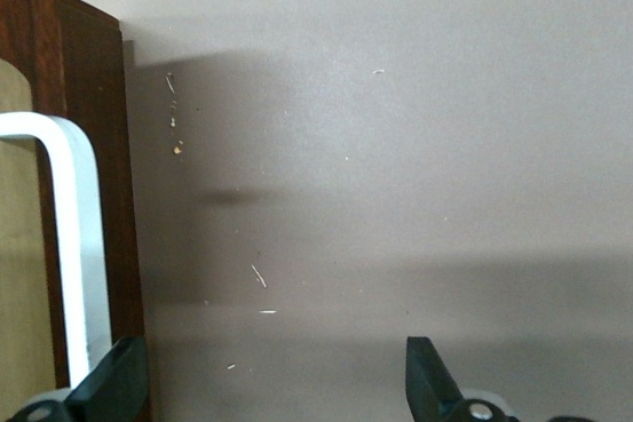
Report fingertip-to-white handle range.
10.3 cm
